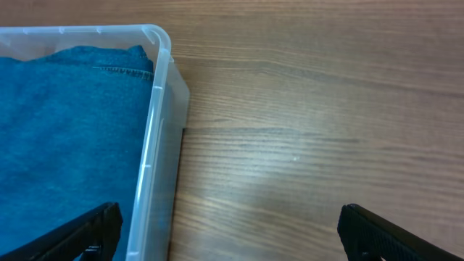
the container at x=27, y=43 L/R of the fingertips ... left
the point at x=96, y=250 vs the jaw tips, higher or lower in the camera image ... lower
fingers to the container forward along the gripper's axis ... 25cm
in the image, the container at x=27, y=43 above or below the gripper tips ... above
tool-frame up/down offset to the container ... up by 5cm
